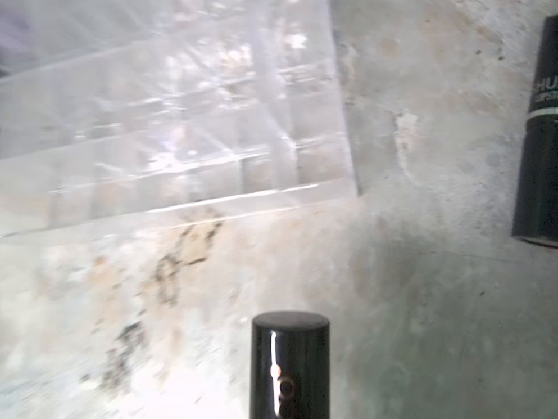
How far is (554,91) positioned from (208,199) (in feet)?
0.394

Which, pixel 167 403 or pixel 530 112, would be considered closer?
pixel 530 112

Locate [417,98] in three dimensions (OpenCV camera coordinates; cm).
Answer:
(4.9, -3.7, 13.0)

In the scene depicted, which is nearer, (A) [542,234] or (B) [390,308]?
(A) [542,234]

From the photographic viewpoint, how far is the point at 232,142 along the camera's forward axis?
0.476 feet

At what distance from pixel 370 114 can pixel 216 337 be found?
3.83 inches

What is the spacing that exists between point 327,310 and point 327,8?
0.104 m

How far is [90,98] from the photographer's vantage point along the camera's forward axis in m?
0.158

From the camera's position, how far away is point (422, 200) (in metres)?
0.130

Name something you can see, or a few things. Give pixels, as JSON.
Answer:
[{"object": "glossy black lipstick tube", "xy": [289, 370]}]

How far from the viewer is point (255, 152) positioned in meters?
0.143

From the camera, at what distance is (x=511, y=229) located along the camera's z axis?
124 millimetres

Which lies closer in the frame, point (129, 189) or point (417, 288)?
point (417, 288)

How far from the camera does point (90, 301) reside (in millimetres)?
163

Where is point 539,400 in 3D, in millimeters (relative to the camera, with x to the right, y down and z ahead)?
(82, 55, 124)

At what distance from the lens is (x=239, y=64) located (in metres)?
0.143

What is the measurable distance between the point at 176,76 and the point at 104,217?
2.48 inches

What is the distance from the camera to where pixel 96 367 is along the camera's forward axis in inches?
6.43
